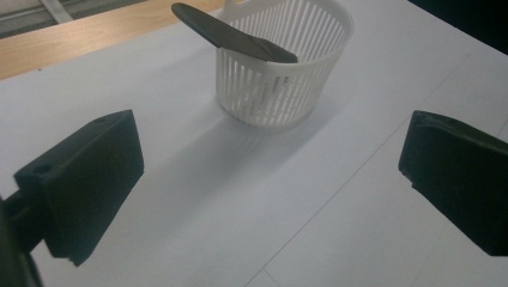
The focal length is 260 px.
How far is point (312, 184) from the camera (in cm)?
24.9
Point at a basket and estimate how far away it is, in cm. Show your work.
Location: (268, 92)
Endpoints: (217, 63), (334, 63)
Size in pixels = 334 - 217 = 117 px
Actual size: about 10.3 cm
Depth = focal length * actual size / size in pixels = 260 * 10.3 / 117 = 22.9 cm
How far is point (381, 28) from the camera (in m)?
0.432
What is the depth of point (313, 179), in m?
0.253
